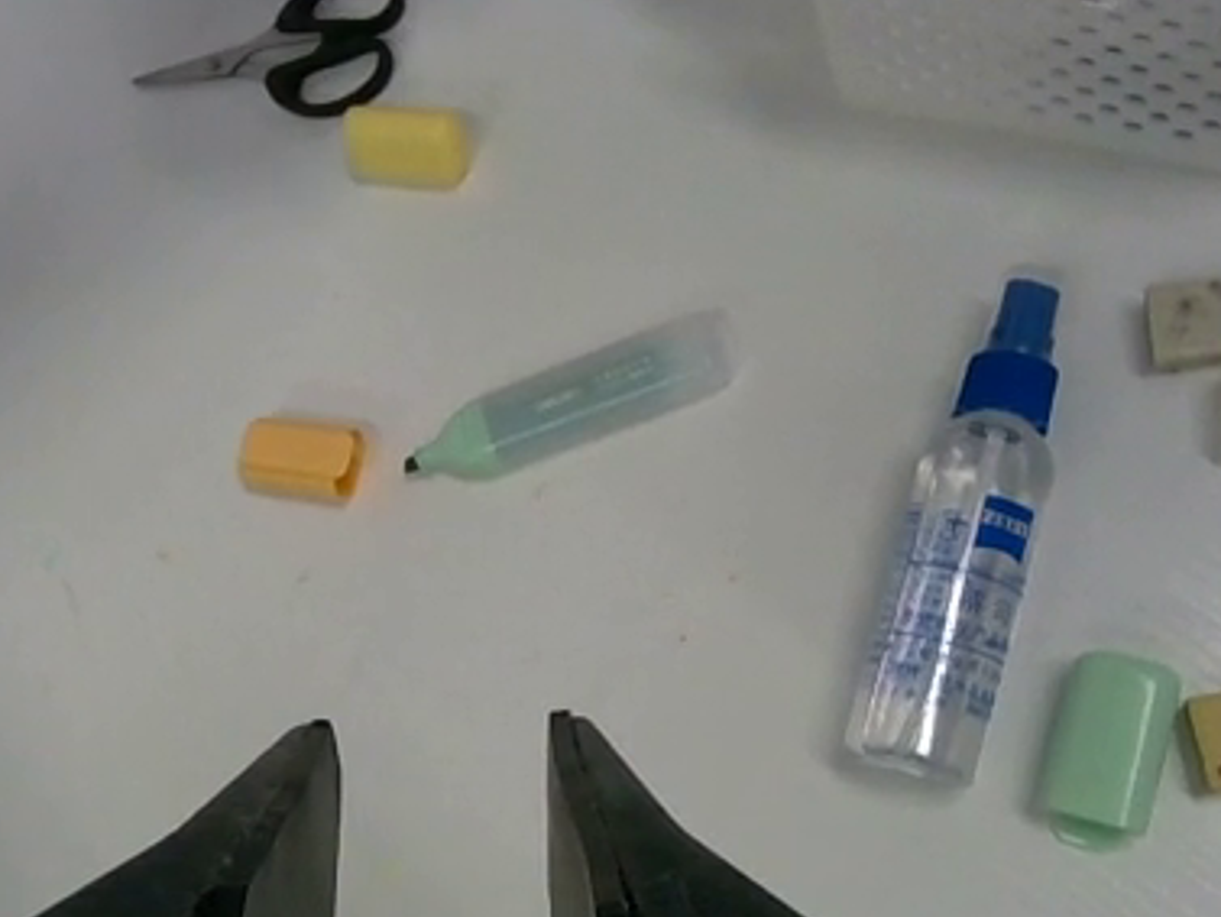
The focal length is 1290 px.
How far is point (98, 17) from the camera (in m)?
0.512
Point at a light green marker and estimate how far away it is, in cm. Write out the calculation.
Location: (662, 371)
Edges: (407, 464), (729, 345)
Size in pixels = √((729 − 407)² + (464 − 345)²) = 343 px
True size ≈ 10.2 cm
Distance from the camera = focal length × true size / size in pixels = 1290 × 10.2 / 343 = 38.4 cm
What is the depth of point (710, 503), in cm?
35.9
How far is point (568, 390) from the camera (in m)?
0.374
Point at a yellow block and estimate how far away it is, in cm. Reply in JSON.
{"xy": [419, 150], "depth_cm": 41.1}
